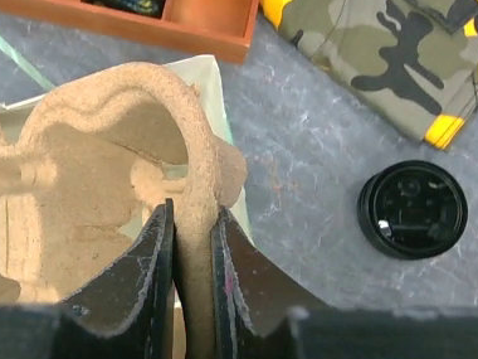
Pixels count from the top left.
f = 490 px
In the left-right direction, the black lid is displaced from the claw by 8.0 inches to the right.
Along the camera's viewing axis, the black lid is 18.2 inches out.
